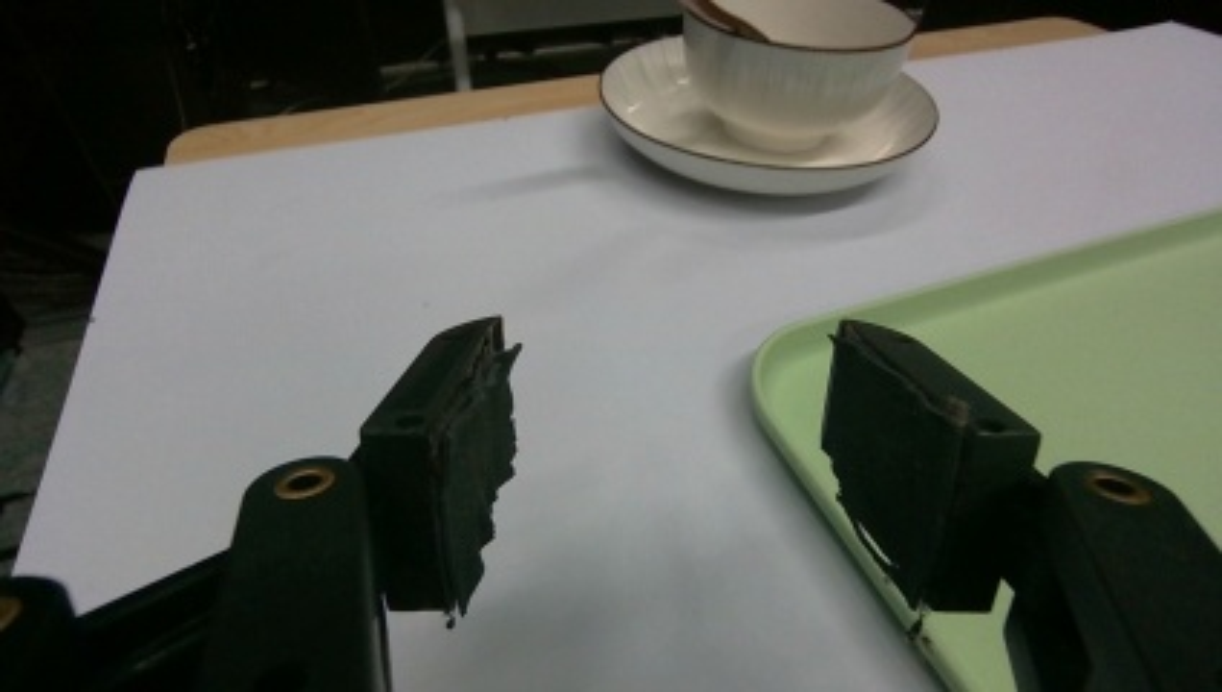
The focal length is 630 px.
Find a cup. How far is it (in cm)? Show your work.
Location: (796, 61)
Edges: (690, 76), (897, 76)
Span in pixels = 897 - 690 = 207 px
Real span: about 9.9 cm
Depth = focal length * real span / span in pixels = 630 * 9.9 / 207 = 30.1 cm
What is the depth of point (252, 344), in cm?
23.9
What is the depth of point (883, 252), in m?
0.291
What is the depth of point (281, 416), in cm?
21.4
